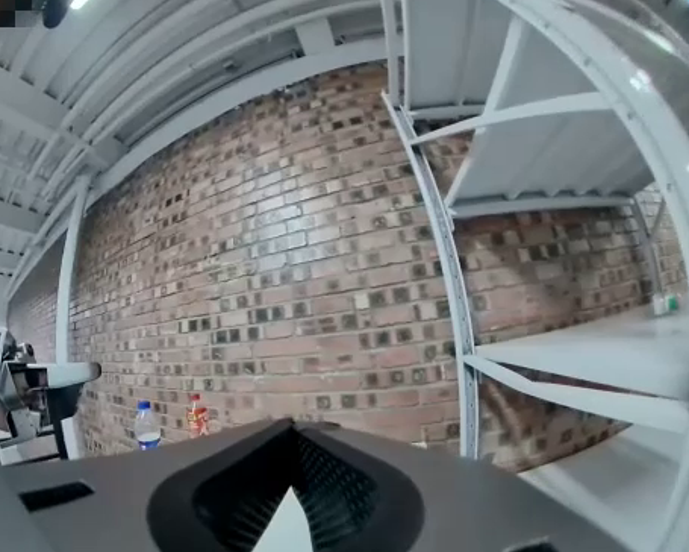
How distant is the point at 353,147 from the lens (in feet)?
2.85

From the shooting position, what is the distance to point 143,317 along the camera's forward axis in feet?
2.77

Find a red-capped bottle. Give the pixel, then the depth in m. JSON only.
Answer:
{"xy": [193, 414], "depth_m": 0.499}

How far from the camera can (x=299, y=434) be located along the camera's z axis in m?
0.09

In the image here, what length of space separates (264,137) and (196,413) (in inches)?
45.65

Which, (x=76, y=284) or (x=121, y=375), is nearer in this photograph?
(x=121, y=375)

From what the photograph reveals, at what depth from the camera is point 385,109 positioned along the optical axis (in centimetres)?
89.6

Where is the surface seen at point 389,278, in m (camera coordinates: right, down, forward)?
(0.143, 0.006, 0.736)

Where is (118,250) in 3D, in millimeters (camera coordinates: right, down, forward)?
(-1358, -203, 991)

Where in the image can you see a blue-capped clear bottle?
(144, 425)

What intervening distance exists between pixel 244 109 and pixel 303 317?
115.6cm

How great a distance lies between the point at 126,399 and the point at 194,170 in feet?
4.28

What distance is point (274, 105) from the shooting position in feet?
3.30

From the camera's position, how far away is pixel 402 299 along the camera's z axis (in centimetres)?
71.6

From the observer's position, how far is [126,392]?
764 mm

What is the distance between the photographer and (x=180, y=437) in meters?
0.68

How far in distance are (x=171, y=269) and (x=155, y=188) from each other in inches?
23.81

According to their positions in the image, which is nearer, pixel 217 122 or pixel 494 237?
pixel 494 237

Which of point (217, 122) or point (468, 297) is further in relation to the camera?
point (217, 122)
